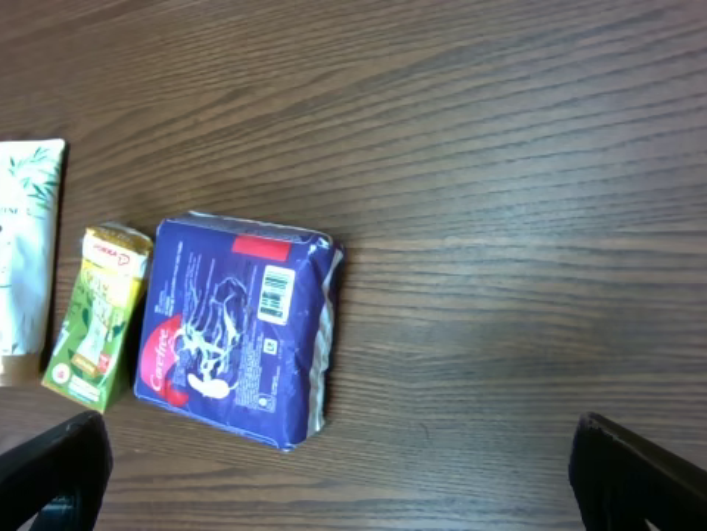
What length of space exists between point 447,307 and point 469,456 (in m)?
0.093

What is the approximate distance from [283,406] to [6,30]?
0.453 metres

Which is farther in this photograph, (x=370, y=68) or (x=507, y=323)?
(x=370, y=68)

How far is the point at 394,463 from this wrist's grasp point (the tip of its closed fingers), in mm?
242

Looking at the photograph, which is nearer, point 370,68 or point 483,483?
point 483,483

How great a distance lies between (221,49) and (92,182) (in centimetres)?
16.2

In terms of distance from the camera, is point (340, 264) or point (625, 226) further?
point (340, 264)

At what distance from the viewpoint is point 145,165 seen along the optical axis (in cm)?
38.4

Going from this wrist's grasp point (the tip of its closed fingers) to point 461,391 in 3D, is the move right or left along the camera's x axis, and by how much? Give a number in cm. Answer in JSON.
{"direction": "right", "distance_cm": 7.1}

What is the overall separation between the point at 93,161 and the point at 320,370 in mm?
276

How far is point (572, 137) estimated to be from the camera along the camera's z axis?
28.0 cm

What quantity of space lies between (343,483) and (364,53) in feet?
0.959

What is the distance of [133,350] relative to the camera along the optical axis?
35.7 cm

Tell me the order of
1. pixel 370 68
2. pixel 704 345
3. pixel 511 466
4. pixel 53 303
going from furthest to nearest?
pixel 53 303, pixel 370 68, pixel 511 466, pixel 704 345

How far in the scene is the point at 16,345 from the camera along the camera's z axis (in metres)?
0.389

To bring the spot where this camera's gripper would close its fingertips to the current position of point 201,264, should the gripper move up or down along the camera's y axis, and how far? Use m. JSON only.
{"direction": "up", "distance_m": 0.035}

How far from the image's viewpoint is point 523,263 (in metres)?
0.289

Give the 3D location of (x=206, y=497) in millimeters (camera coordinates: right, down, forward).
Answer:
(-113, 179, 364)

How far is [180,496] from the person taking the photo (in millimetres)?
373

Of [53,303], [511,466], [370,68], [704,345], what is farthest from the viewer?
[53,303]

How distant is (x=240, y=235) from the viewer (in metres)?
0.295

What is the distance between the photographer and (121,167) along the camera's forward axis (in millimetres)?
392

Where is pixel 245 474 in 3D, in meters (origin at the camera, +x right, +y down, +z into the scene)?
(-0.081, 0.155, 0.353)

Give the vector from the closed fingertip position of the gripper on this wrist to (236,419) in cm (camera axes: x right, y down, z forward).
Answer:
(-6.8, 5.9, 19.4)

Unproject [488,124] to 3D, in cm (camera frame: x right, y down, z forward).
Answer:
(8.3, -8.6, 29.5)

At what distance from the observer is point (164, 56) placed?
37.8 centimetres

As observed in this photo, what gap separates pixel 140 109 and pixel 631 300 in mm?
380
